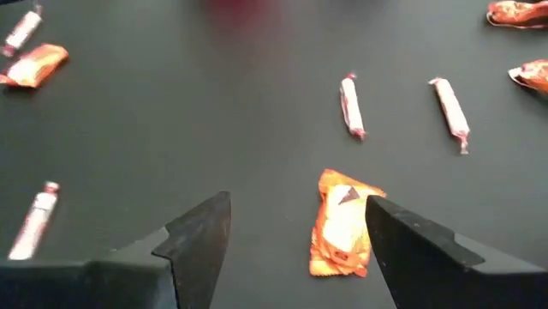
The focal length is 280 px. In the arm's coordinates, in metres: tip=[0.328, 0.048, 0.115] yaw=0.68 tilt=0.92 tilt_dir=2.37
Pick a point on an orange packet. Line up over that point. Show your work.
Orange packet: at (341, 244)
Spot straight below the gripper: (313, 261)
Error right in the image: about 0.020 m
Error up in the image: about 0.009 m
Image right, in the arm's axes = (cos(yaw), sin(yaw)) = (cos(0.68), sin(0.68)) = (0.778, 0.629)
Image up, in the arm's axes = (-sin(yaw), cos(yaw)) = (-0.629, 0.778)
Move = error right * image right + error up * image up = 0.020 * (0.778, 0.629) + 0.009 * (-0.629, 0.778) = (0.010, 0.020) m
Target = tip + move = (0.328, 0.048) + (0.010, 0.020) = (0.338, 0.068) m
Length of the move = sqrt(0.010^2 + 0.020^2) = 0.022 m
Already lined up (within 0.02 m)? 0.022 >= 0.02, so no
